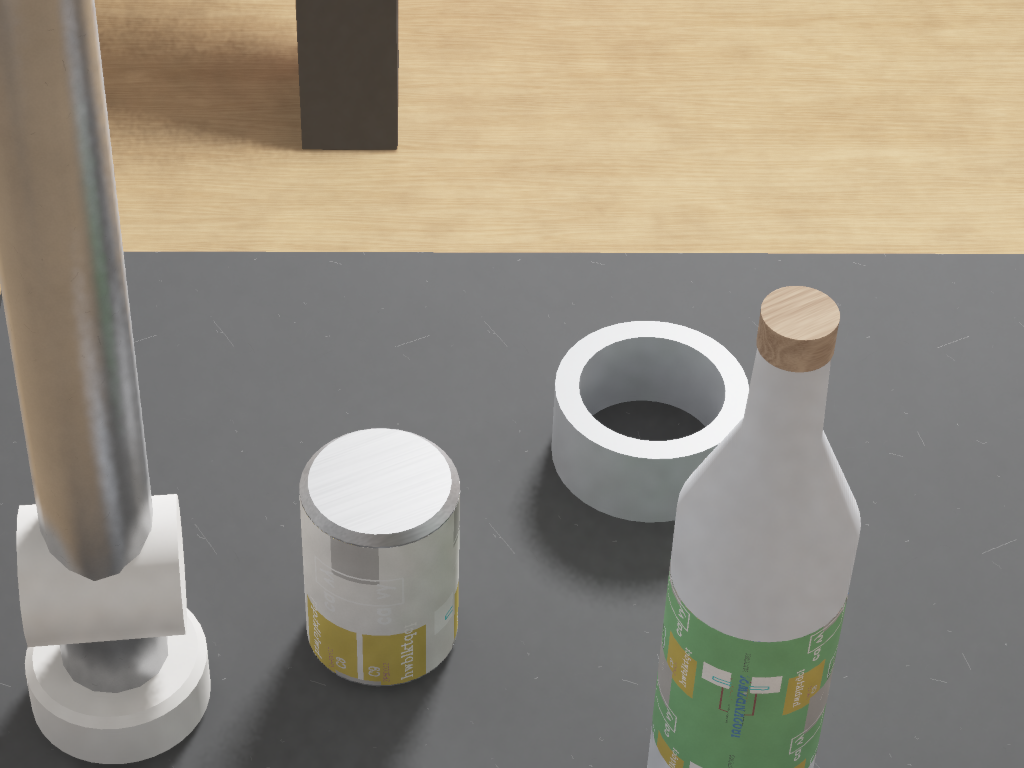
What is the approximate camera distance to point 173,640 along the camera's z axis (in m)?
1.11

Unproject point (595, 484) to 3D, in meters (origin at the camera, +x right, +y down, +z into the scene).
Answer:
(0.043, 0.052, 1.214)

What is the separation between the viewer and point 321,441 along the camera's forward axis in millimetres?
1255

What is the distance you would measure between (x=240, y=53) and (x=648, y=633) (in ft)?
5.29

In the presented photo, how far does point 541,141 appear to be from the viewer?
2.56 m

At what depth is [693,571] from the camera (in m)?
0.97

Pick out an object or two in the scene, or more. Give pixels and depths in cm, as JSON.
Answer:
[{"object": "can", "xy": [380, 555], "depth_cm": 106.8}]

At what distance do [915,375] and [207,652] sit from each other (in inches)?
16.95

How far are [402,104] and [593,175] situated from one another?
0.777 ft

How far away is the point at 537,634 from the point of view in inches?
45.93

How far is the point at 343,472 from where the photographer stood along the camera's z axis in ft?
3.58

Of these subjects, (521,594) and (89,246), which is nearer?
(89,246)

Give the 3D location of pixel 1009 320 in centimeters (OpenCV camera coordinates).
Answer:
(28.1, -3.6, 133.6)

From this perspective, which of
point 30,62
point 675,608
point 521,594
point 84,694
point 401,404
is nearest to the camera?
point 30,62

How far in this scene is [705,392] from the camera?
4.119 ft

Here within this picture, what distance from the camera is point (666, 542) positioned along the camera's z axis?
121.1cm

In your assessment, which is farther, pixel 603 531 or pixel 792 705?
pixel 603 531

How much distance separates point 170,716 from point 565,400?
265 millimetres
